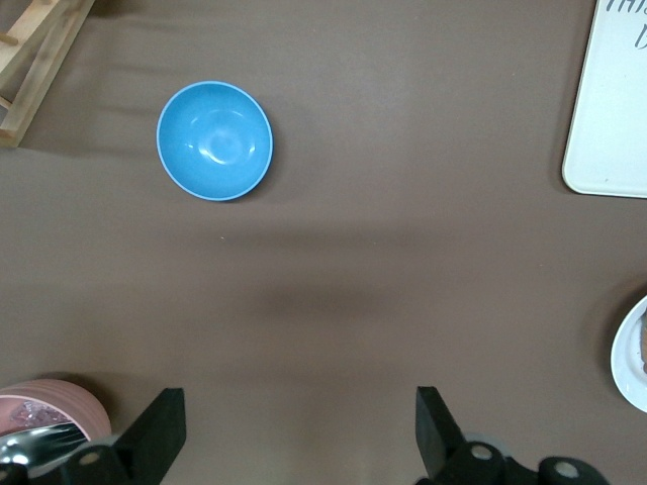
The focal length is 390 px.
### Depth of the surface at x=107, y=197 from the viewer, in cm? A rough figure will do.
52

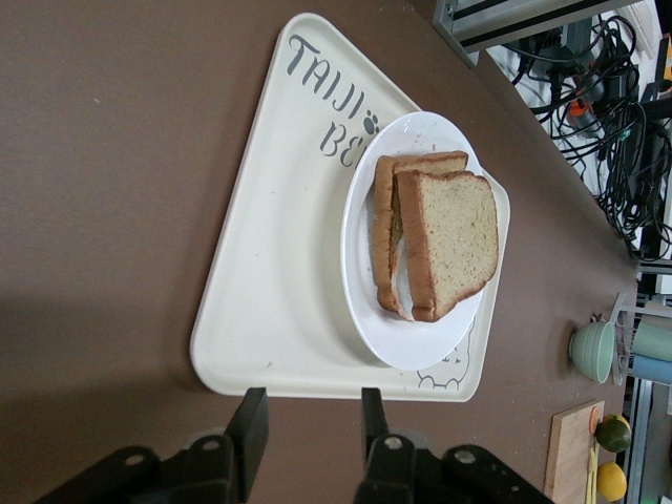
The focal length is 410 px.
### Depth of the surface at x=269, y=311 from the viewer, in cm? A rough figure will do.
28

